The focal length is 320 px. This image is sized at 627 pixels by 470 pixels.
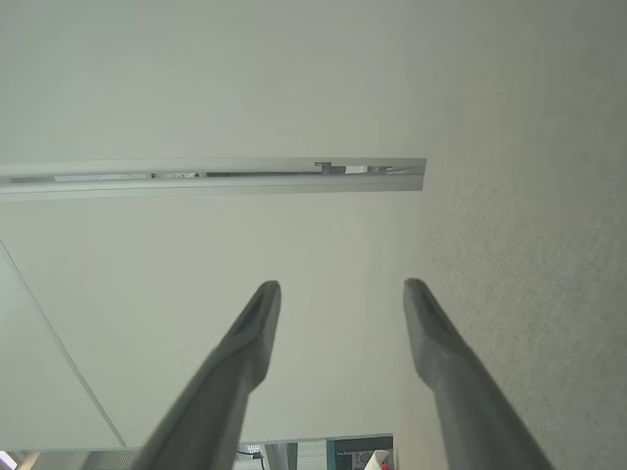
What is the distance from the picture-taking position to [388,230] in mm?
772

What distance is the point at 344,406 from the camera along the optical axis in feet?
3.40

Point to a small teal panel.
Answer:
(346, 454)

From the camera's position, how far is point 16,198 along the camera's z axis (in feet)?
2.34

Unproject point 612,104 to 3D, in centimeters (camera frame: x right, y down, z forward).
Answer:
(10.7, -4.7, 10.8)

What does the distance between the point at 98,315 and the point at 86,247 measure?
0.662 feet

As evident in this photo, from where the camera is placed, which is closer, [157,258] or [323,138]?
[323,138]

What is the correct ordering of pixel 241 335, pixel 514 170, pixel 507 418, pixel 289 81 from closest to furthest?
pixel 507 418
pixel 241 335
pixel 514 170
pixel 289 81

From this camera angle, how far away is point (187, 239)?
2.556ft

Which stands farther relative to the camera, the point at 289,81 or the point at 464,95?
the point at 289,81

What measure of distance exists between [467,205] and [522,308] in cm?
8.4

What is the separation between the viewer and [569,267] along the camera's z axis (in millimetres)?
128

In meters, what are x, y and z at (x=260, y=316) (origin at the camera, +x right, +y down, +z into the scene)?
(-0.015, 0.023, 0.090)

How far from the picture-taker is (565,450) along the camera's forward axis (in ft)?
0.42

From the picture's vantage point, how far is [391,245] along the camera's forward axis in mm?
789

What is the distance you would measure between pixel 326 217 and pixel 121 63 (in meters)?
0.48

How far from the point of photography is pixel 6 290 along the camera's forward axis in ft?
2.65

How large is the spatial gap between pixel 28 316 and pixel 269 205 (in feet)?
2.26
